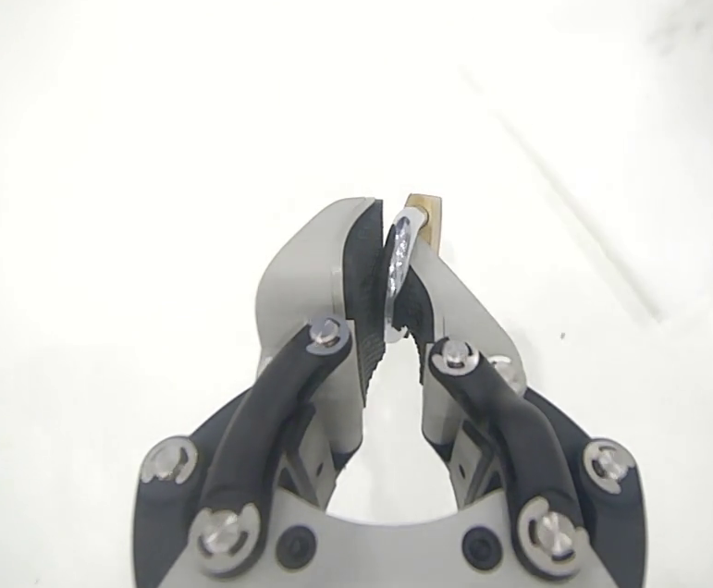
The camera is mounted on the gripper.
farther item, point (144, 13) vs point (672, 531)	Point (144, 13)
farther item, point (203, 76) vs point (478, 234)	Point (203, 76)
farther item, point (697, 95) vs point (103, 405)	Point (103, 405)
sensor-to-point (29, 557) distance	9.4 inches
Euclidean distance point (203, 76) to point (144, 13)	2.7 inches
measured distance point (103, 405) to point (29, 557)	3.3 inches
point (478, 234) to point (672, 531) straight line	6.0 inches
